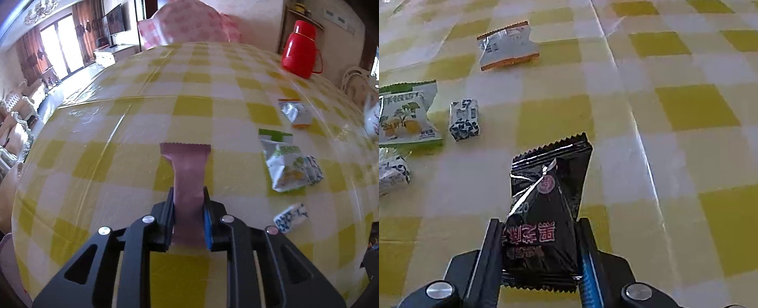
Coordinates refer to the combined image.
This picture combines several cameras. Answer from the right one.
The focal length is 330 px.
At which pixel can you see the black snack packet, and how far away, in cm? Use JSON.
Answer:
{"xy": [544, 215], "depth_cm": 11.2}

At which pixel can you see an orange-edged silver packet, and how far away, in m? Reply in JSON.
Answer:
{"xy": [506, 50], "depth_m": 0.306}

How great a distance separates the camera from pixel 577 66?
29.9 cm

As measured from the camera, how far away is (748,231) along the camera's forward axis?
160 mm

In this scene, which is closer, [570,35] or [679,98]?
[679,98]

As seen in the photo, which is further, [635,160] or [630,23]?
[630,23]

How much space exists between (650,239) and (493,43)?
238 millimetres

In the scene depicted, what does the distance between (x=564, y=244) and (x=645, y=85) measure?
19.5 centimetres

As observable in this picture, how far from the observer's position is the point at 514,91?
28.1 cm

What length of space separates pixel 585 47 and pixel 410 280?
10.68 inches

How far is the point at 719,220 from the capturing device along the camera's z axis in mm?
168

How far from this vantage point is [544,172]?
129 mm

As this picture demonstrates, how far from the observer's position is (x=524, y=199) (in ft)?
0.393

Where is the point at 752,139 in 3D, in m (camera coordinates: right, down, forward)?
(0.133, -0.010, 0.210)

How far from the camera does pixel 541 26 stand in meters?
0.382

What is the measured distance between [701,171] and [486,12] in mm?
399

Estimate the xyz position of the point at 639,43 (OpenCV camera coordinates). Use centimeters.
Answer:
(7.5, -11.4, 32.4)

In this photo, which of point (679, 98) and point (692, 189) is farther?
point (679, 98)

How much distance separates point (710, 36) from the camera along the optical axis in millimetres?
326
